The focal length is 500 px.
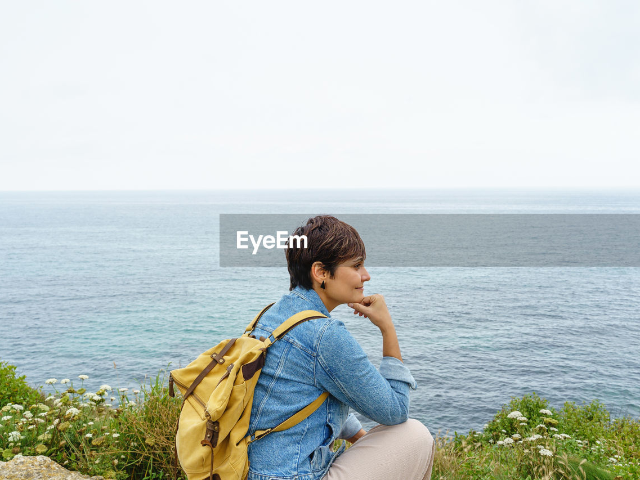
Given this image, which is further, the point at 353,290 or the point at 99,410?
the point at 99,410

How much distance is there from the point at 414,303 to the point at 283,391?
146 feet

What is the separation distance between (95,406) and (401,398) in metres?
3.90

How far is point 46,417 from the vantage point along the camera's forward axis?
487cm

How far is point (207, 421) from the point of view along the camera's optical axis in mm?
2442

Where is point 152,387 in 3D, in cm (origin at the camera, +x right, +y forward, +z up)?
(-163, 487, -144)

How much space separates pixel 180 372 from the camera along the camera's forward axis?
2.71 meters

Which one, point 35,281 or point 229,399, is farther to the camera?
point 35,281

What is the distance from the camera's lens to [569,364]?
30.6 metres

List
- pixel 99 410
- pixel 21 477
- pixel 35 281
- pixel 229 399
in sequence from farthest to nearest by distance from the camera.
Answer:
pixel 35 281 > pixel 99 410 > pixel 21 477 > pixel 229 399

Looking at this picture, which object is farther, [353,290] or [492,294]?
[492,294]

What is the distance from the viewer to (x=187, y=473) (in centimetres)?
266

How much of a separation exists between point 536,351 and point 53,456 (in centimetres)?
3334

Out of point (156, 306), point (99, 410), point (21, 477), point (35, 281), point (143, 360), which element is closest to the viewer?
point (21, 477)

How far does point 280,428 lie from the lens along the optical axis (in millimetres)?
2542

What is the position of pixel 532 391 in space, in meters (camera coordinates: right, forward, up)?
(11.11, 25.77, -7.94)

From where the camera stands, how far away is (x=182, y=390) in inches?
108

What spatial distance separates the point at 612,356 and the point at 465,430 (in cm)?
1725

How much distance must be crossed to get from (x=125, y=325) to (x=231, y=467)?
135ft

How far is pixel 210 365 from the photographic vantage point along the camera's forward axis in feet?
8.72

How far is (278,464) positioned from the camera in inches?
100

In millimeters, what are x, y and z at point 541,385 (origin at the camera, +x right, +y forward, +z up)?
(12112, 26939, -7969)

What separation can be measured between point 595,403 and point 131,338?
30186 mm
